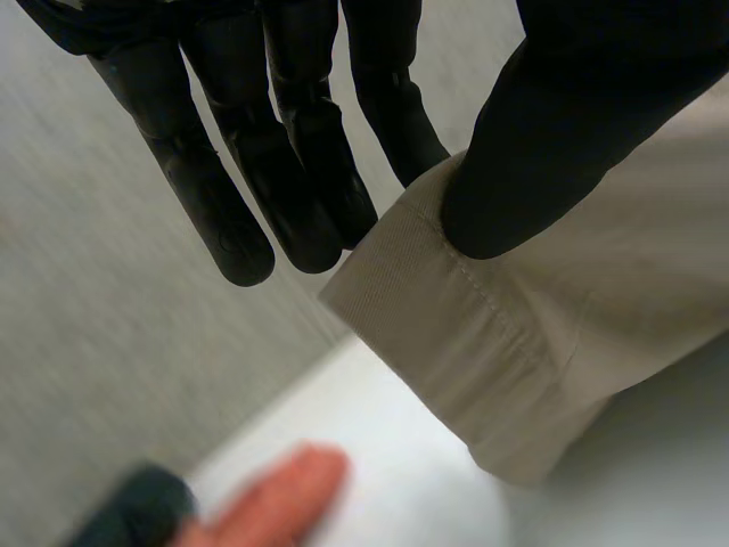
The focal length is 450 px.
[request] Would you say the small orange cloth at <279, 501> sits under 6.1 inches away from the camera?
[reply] no
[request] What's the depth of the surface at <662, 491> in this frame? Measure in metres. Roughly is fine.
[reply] The depth is 0.22 metres.
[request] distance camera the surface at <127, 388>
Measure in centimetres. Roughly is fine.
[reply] Close to 60 centimetres.
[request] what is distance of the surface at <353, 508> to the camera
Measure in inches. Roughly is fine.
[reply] Looks like 14 inches.
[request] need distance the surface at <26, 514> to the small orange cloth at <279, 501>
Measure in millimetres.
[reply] 423 millimetres
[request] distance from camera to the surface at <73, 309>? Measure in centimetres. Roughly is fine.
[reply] 58 centimetres from the camera.
